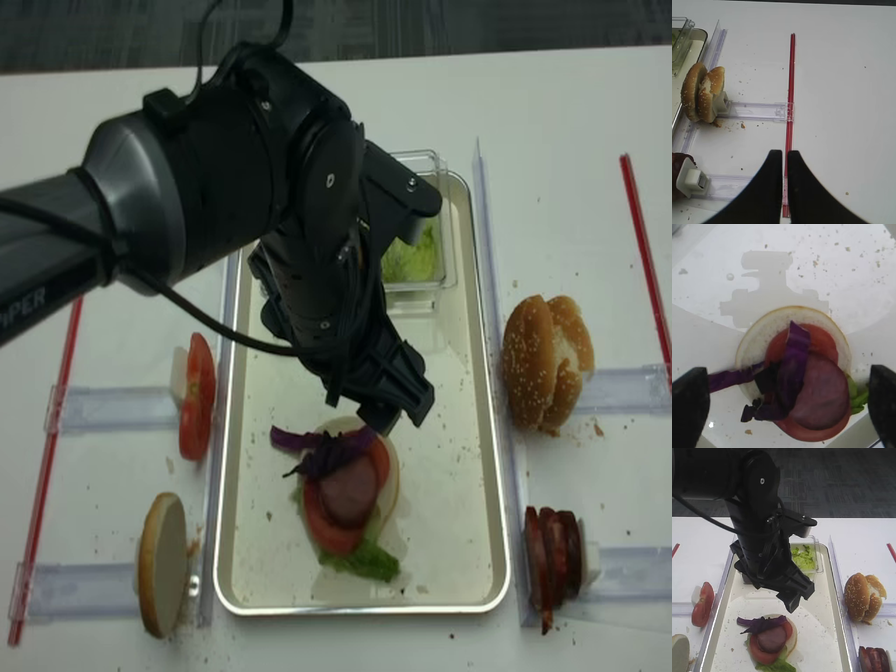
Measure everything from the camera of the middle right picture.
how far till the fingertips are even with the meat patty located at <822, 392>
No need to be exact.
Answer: 0.06 metres.
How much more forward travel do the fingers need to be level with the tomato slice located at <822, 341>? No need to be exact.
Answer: 0.08 metres.
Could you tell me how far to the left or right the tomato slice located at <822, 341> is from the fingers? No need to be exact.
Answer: Right: 0.03 metres.
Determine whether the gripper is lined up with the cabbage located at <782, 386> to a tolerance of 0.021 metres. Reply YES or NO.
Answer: NO.
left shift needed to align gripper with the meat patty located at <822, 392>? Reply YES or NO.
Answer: NO.
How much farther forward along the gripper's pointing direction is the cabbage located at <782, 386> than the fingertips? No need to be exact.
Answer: 0.05 metres.
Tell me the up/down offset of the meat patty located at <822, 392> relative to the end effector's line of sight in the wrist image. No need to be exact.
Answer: Down: 0.05 metres.
